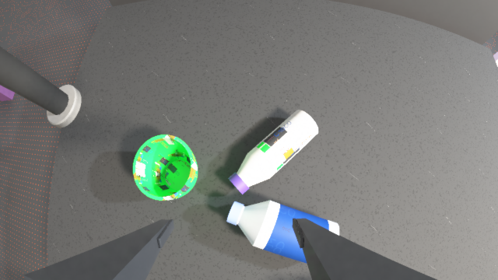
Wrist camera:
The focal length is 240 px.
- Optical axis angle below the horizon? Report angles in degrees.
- 74°.
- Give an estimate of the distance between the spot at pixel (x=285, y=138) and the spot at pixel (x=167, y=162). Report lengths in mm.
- 180 mm.
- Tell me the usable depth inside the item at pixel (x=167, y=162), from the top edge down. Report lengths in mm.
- 73 mm.
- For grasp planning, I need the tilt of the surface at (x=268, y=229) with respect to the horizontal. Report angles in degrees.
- 7°.
